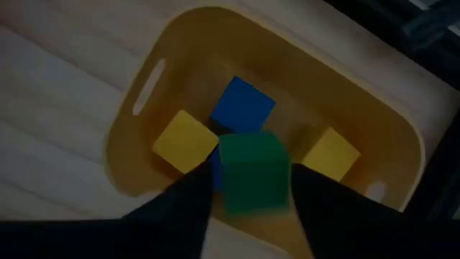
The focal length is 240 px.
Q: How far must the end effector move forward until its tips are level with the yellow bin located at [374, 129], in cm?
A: 3.8
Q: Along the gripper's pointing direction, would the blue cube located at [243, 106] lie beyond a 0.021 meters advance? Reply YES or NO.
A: YES.
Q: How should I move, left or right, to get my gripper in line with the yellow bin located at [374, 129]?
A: right
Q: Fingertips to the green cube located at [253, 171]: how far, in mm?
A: 3
